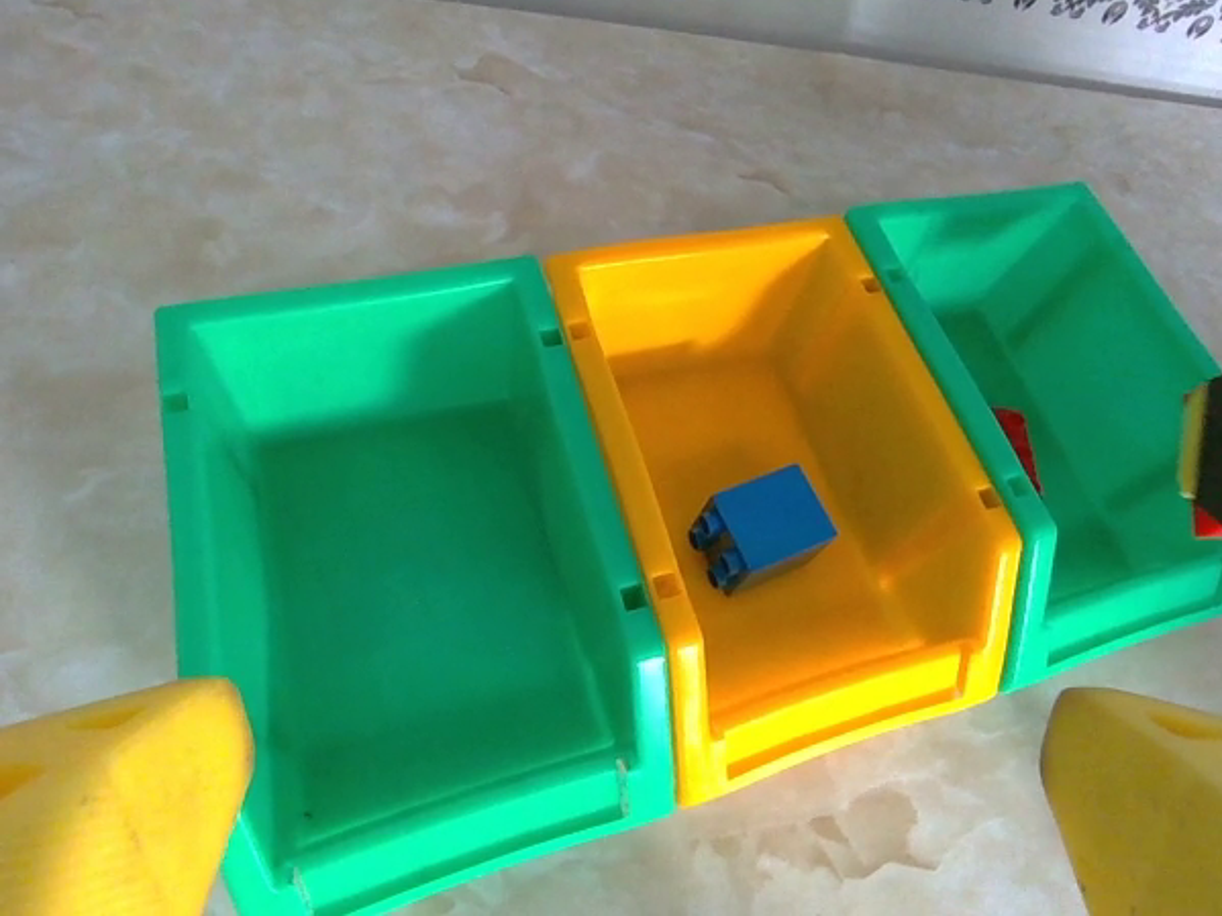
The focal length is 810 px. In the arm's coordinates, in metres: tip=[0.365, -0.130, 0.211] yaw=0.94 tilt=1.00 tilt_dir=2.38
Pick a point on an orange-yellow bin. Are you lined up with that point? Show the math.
Orange-yellow bin: at (898, 468)
Going straight down, the gripper lands at: (529, 827)
Offset right in the picture ≈ 0.123 m
Offset up in the picture ≈ 0.120 m
Picture right, in the arm's axes = (cos(yaw), sin(yaw)) = (cos(0.94), sin(0.94)) = (0.590, 0.808)
Picture up, in the arm's axes = (-sin(yaw), cos(yaw)) = (-0.808, 0.590)
Move = offset right * picture right + offset up * picture up = 0.123 * (0.590, 0.808) + 0.120 * (-0.808, 0.590) = (-0.024, 0.170) m
New position = tip + move = (0.365, -0.130) + (-0.024, 0.170) = (0.341, 0.040) m
Distance to move = sqrt((-0.024)^2 + 0.170^2) = 0.172 m
Lined up (within 0.02 m)? 0.172 >= 0.02, so no
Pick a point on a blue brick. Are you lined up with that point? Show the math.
Blue brick: at (766, 525)
Going straight down, the gripper lands at: (529, 827)
Offset right in the picture ≈ 0.077 m
Offset up in the picture ≈ 0.100 m
Picture right, in the arm's axes = (cos(yaw), sin(yaw)) = (cos(0.94), sin(0.94)) = (0.590, 0.808)
Picture up, in the arm's axes = (-sin(yaw), cos(yaw)) = (-0.808, 0.590)
Move = offset right * picture right + offset up * picture up = 0.077 * (0.590, 0.808) + 0.100 * (-0.808, 0.590) = (-0.035, 0.121) m
New position = tip + move = (0.365, -0.130) + (-0.035, 0.121) = (0.330, -0.009) m
Distance to move = sqrt((-0.035)^2 + 0.121^2) = 0.126 m
Lined up (within 0.02 m)? 0.126 >= 0.02, so no
